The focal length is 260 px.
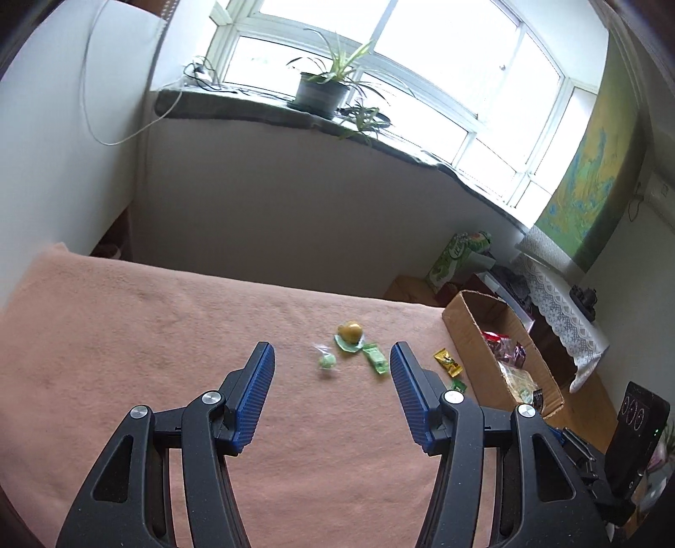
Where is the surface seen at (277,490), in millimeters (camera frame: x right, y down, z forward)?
(-45, 171, 156)

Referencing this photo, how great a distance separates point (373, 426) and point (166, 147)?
2.378 feet

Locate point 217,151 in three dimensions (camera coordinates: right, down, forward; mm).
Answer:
(-291, -324, 547)

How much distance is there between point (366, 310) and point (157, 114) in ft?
2.165

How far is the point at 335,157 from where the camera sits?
2.078ft

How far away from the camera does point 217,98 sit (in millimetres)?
459

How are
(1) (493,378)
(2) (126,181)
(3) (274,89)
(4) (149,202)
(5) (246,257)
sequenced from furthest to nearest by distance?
(3) (274,89) > (5) (246,257) > (4) (149,202) > (2) (126,181) > (1) (493,378)

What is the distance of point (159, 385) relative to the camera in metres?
0.182

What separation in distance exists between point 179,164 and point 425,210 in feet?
2.509

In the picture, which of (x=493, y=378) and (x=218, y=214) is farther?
(x=218, y=214)

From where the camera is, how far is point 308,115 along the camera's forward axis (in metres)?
0.546

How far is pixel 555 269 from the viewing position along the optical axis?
1.232m

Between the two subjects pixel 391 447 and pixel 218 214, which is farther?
pixel 218 214

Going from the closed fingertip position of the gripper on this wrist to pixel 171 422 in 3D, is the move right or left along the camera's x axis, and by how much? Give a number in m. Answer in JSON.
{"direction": "left", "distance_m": 0.051}

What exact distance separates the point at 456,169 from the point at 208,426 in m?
1.897

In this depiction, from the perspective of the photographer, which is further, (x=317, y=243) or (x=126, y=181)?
(x=317, y=243)

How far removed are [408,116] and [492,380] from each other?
1497 mm

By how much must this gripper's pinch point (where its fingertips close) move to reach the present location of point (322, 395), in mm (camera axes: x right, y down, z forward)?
(-11, 82, 116)

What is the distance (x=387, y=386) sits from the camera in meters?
0.283

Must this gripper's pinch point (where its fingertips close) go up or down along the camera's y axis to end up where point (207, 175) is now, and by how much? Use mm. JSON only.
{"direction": "up", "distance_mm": 309}

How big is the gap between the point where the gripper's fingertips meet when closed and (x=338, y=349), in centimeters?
17.6

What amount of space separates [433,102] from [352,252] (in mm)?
1145

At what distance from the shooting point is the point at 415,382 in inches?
3.27

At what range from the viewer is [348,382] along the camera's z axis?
10.63 inches

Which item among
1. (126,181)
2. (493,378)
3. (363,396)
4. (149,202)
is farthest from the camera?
(149,202)

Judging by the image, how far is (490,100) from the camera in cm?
118.9

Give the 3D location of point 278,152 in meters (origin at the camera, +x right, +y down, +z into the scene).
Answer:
(-0.139, -0.325, 0.592)
